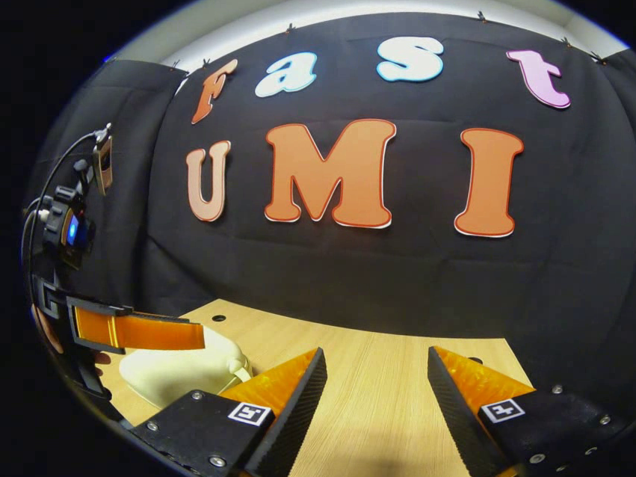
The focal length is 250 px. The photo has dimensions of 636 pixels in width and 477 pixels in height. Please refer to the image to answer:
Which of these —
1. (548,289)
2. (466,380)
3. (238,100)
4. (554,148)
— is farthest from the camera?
(238,100)

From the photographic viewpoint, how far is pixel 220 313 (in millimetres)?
822

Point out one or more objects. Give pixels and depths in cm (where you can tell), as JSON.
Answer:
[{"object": "black cloth wall", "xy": [415, 271], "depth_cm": 56.2}, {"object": "suitcase", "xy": [179, 368]}]

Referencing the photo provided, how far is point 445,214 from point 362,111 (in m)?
0.359

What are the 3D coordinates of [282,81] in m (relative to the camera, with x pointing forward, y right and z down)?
(0.615, -0.155, -0.570)

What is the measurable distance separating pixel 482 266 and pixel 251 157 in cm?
73.7

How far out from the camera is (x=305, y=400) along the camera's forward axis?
0.096 m

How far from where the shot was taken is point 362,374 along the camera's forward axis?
49.3 cm

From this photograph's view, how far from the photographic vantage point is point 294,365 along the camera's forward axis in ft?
0.409

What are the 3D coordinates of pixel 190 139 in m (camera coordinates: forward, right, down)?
(0.823, -0.566, -0.461)

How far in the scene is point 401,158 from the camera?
1.662 ft

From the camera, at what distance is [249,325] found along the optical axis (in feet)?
2.445

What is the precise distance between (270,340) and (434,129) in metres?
0.787

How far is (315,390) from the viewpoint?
11.4cm

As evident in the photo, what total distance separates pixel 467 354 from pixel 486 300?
0.612 ft

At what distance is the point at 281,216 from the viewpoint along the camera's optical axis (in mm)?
676

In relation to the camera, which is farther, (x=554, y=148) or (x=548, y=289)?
(x=548, y=289)

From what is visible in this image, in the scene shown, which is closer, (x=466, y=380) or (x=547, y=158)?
(x=466, y=380)
